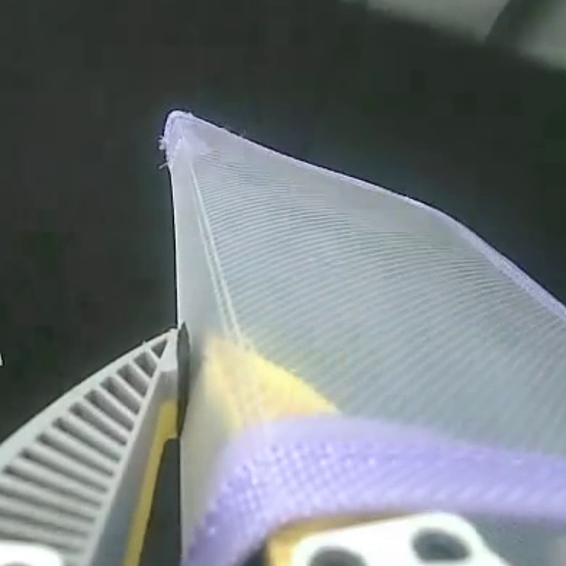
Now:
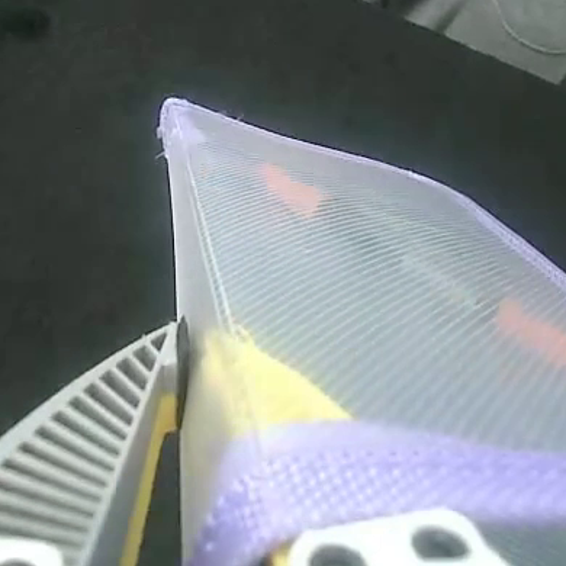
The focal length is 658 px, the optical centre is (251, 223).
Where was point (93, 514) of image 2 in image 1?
on the gripper
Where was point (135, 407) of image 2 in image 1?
on the gripper
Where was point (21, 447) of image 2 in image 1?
on the gripper
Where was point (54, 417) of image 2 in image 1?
on the gripper
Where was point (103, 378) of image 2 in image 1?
on the gripper
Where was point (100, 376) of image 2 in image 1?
on the gripper
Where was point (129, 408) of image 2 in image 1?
on the gripper
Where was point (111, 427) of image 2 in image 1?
on the gripper
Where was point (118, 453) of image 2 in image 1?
on the gripper
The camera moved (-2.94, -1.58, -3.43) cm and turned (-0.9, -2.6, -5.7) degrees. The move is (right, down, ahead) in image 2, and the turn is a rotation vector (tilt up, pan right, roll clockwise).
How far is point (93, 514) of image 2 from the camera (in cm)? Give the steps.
Same point in image 1: it moves with the camera, so can't triangulate
Depth by eye ≈ 8.4 cm
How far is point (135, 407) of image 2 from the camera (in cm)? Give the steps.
Same point in image 1: it moves with the camera, so can't triangulate
Depth by eye ≈ 10.5 cm
